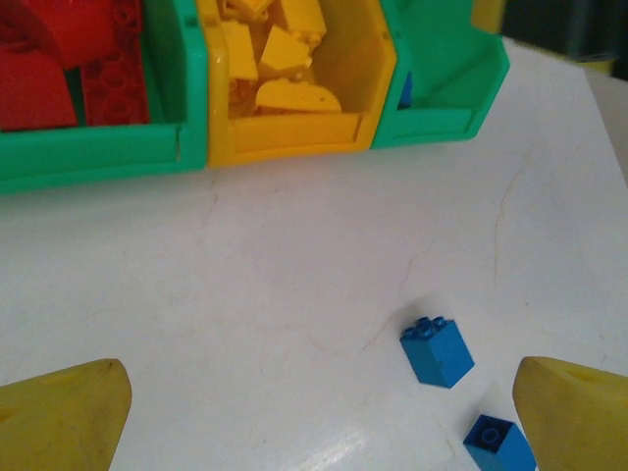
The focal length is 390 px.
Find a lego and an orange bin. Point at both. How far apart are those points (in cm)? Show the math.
Lego: pixel (433, 343), depth ≈ 27.2 cm
Orange bin: pixel (354, 61), depth ≈ 26.3 cm
Difference in the image plane ≈ 20.4 cm
Depth difference = 27.2 - 26.3 = 0.9 cm
Distance = sqrt(difference in the image plane^2 + depth difference^2) = sqrt(20.4^2 + 0.9^2) = 20.4 cm
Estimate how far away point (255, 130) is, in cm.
22.5
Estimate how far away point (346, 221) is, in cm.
29.6
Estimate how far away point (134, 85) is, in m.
0.219
